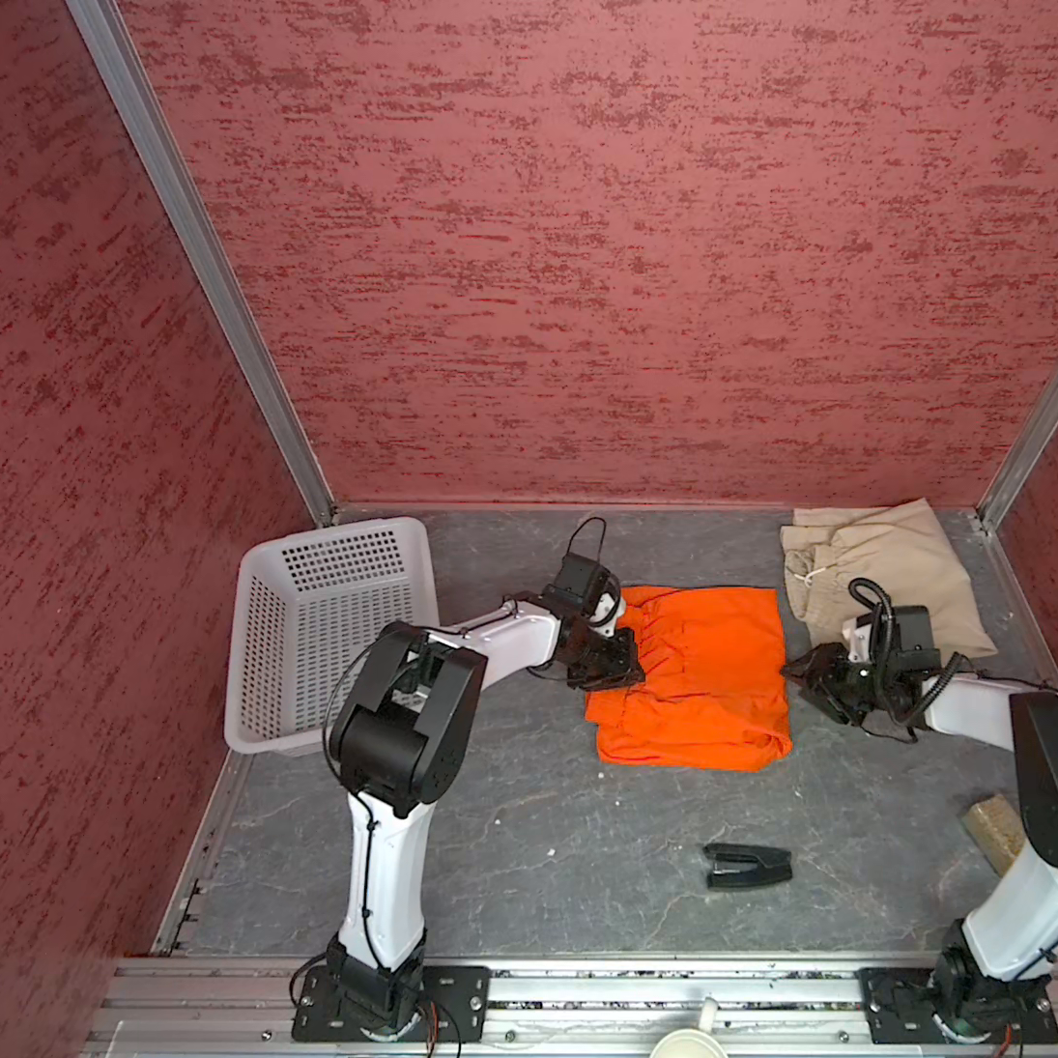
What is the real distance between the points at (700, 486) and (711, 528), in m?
0.08
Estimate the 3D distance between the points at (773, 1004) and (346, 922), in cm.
46.0
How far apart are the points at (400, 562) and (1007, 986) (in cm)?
93.9
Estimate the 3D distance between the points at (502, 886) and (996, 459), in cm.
102.9
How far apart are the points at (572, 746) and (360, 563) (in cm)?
44.7
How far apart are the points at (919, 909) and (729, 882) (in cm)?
22.7
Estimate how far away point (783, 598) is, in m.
1.11
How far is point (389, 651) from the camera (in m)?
0.57
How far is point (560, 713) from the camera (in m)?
0.98
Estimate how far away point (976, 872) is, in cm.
85.1
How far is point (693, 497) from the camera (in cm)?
126.6
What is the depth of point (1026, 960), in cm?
61.3
